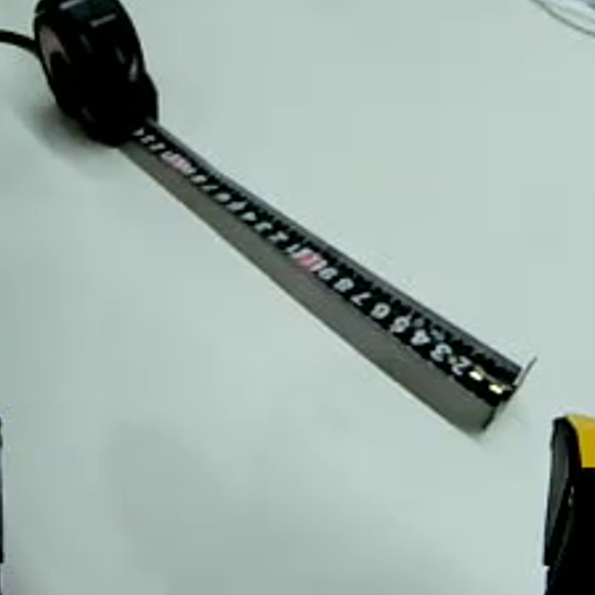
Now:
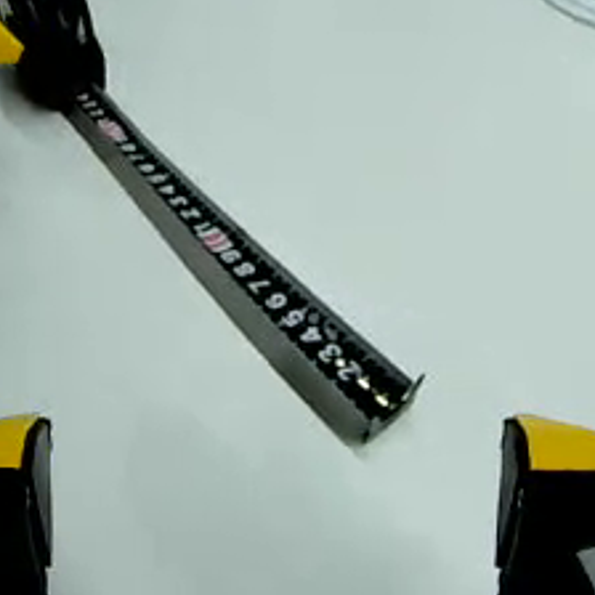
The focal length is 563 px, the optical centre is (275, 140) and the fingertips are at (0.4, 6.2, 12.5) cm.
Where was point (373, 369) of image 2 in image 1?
[483, 361]
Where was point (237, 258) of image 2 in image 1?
[334, 275]
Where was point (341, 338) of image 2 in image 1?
[448, 338]
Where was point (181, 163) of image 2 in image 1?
[256, 191]
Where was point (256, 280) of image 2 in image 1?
[357, 293]
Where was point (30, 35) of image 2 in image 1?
[80, 72]
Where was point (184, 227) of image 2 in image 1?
[274, 250]
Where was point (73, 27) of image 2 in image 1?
[128, 62]
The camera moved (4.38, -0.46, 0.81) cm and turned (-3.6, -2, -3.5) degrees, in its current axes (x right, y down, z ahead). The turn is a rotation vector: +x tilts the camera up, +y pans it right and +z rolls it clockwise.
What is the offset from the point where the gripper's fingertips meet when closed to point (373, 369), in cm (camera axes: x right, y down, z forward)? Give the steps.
In image 1: (483, 361)
Lens distortion: too large to triangulate
Depth by eye ≈ 18.3 cm
Right of the camera ≈ 3.4 cm
Down from the camera ≈ 8.0 cm
From the fingertips = (right, down, depth) - fingertips = (3.4, 8.0, 18.3) - (0.4, 6.2, 12.5) = (3.0, 1.8, 5.8) cm
Would closing now pinch that exact spot? no
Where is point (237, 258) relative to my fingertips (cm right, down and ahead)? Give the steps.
In image 1: (334, 275)
Lens distortion: small
Corrected for the turn = (334, 275) rotated by (3.6, 2, 3.5) degrees = (346, 242)
Shift in x = 346 - 237 = 109 px
Pixels from centre = 346 - 275 = 71 px
Depth = (focal length · move right - pixels from centre · move ahead) / shift = (563 · 4.38 - 71 · 0.81) / 109 = (2465.94 - 57.51) / 109 = 2408.43 / 109 = 22.1 cm
Right of the camera = (x - centre x) · depth / focal length = (237 - 275) · 22.1 / 563 = -1.5 cm
Down from the camera = (y - centre y) · depth / focal length = (258 - 140) · 22.1 / 563 = 4.6 cm
From the fingertips = (right, down, depth) - fingertips = (-1.5, 4.6, 22.1) - (0.4, 6.2, 12.5) = (-1.9, -1.6, 9.6) cm
Would closing now pinch that exact spot? no
